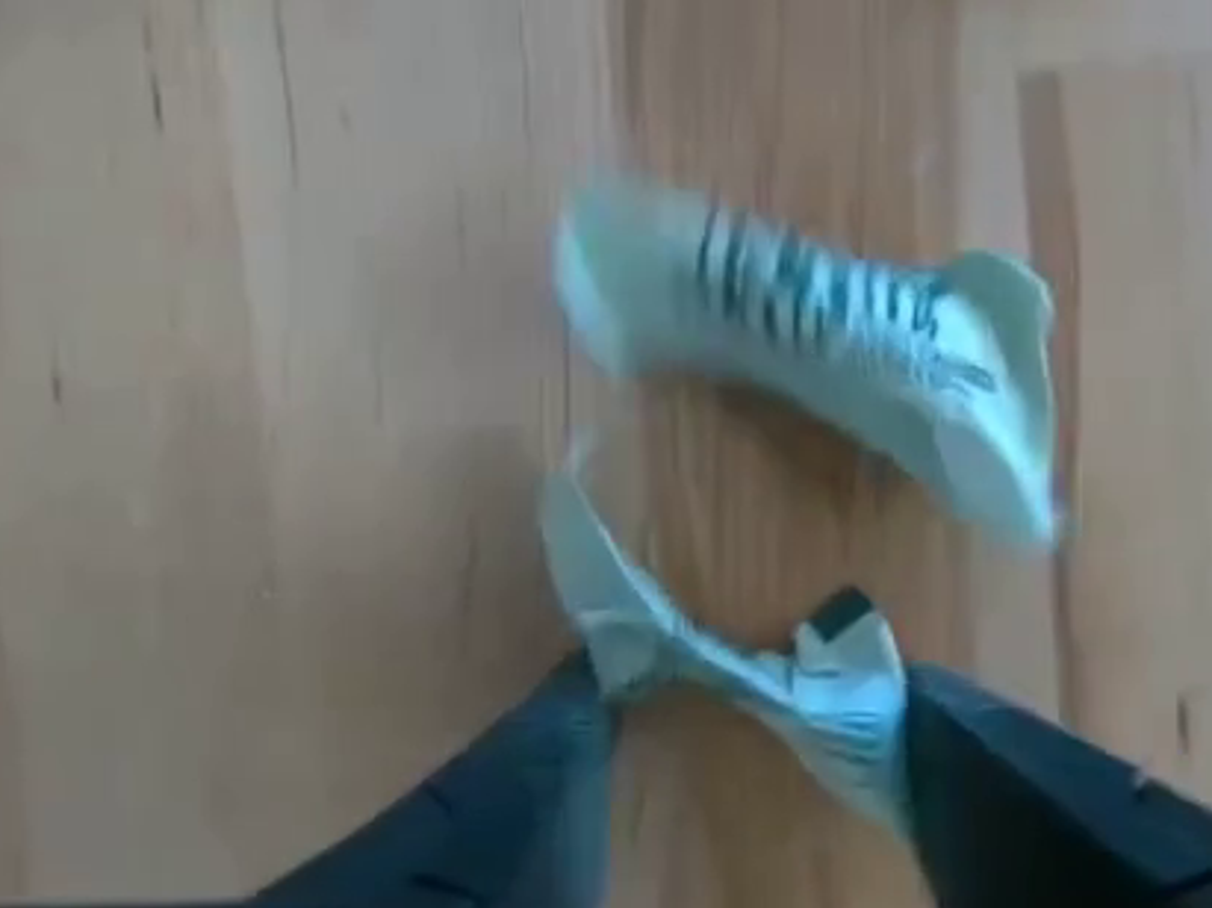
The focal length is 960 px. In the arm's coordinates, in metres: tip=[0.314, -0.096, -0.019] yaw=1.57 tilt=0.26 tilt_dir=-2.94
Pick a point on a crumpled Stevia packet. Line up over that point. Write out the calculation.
Crumpled Stevia packet: pixel (729, 655)
Going straight down, the gripper lands at: (771, 696)
Error right in the picture: about -0.005 m
Error up in the picture: about 0.009 m
Picture right, in the arm's axes = (cos(yaw), sin(yaw)) = (cos(1.57), sin(1.57)) = (0.001, 1.000)
Picture up, in the arm's axes = (-sin(yaw), cos(yaw)) = (-1.000, 0.001)
Move = error right * picture right + error up * picture up = -0.005 * (0.001, 1.000) + 0.009 * (-1.000, 0.001) = (-0.009, -0.005) m
Goal = tip + move = (0.314, -0.096) + (-0.009, -0.005) = (0.305, -0.101) m
Distance to move = sqrt((-0.009)^2 + (-0.005)^2) = 0.010 m
Lined up already (within 0.02 m)? 0.010 < 0.02, so yes
